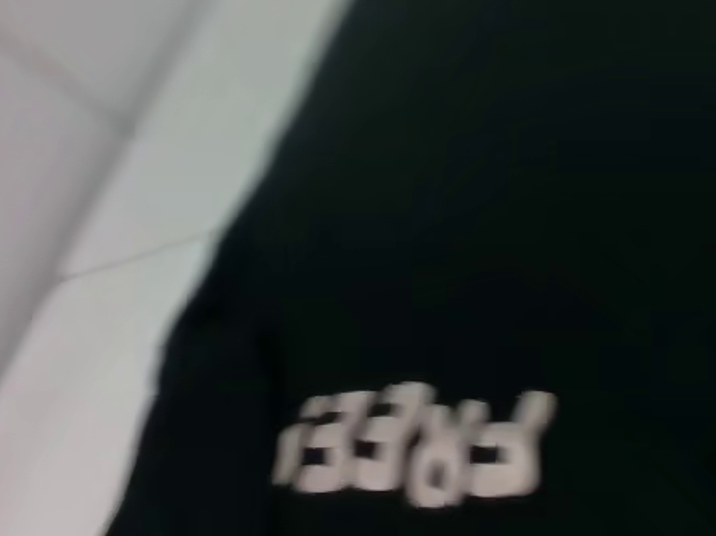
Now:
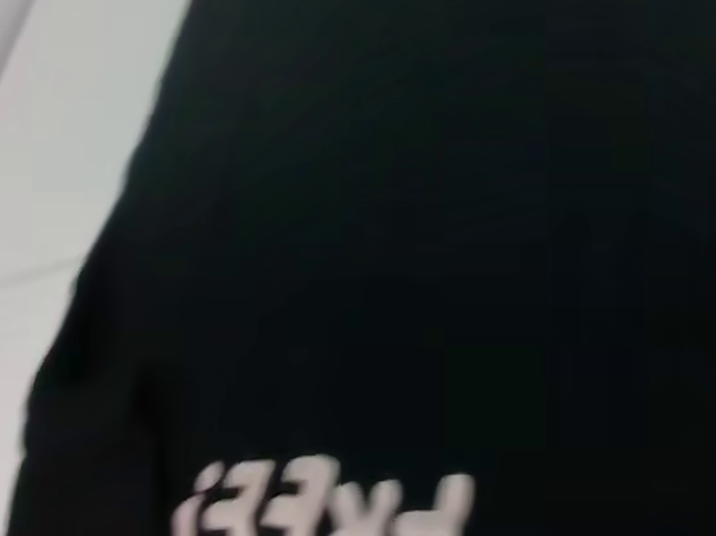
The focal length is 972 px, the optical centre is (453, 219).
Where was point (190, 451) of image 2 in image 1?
[298, 387]
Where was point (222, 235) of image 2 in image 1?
[341, 200]
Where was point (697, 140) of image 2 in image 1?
out of view
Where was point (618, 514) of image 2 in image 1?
[684, 416]
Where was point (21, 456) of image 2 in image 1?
[151, 390]
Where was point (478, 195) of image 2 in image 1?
[575, 150]
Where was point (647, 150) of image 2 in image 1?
out of view
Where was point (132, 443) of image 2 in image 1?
[249, 377]
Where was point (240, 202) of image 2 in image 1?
[359, 170]
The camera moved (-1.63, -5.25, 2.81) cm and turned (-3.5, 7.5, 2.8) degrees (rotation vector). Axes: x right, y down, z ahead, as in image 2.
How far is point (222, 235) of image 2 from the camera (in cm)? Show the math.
In image 1: (341, 200)
Lens distortion: small
With the camera's turn undone = (341, 200) rotated by (3.5, -7.5, -2.8) degrees = (207, 148)
Shift in y = 148 - 235 = -87 px
Pixels from centre = 148 - 219 = -71 px
Depth = (focal length * move down - pixels from centre * move ahead) / shift = (972 * (-5.25) - (-71) * 2.81) / (-87) = (-5103 - (-199.51)) / (-87) = -4903.49 / (-87) = 56.4 cm
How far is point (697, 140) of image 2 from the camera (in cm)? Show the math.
In image 1: out of view, so can't triangulate
Depth by eye ≈ 37.8 cm
